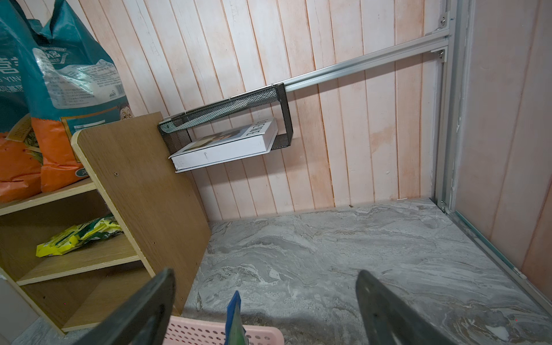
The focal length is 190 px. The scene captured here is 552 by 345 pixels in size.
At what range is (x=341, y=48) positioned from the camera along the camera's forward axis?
18.80 inches

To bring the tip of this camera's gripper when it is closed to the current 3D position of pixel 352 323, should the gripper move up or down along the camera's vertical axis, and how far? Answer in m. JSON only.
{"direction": "down", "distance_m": 0.195}

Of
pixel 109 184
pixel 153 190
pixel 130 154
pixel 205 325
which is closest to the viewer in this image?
pixel 205 325

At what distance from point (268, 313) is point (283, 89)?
0.438 meters

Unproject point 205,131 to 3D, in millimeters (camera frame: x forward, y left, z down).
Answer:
(629, 192, -118)

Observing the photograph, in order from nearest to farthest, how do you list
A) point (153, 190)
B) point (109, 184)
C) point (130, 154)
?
1. point (109, 184)
2. point (130, 154)
3. point (153, 190)

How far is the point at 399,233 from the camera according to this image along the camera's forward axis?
0.465 m

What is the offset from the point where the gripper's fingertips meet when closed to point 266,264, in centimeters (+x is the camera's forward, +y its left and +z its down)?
(39.3, -0.4, 17.2)

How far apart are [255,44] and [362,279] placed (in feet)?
1.841

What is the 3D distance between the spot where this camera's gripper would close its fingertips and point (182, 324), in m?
0.321

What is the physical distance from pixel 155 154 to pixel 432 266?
629 millimetres

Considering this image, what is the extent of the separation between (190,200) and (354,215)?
478mm

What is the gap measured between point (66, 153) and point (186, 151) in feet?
0.723

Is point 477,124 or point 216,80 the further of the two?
point 216,80

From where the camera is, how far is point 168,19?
53.5 cm

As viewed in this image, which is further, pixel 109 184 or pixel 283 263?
pixel 283 263

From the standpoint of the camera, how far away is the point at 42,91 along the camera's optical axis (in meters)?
0.281

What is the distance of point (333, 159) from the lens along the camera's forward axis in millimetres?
578

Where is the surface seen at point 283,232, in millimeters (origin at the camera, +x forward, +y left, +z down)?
(578, -55, 173)

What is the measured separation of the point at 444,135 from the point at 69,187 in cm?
80.0

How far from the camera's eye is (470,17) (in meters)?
0.383

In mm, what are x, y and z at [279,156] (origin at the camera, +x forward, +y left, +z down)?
(611, -47, -41)

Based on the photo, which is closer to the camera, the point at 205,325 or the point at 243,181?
the point at 205,325

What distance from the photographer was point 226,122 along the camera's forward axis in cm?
60.7

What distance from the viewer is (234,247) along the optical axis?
0.578 meters

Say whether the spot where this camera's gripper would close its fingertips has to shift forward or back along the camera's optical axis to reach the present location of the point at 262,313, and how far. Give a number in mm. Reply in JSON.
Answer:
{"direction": "forward", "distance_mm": 291}

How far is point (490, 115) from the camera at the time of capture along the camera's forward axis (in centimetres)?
38.0
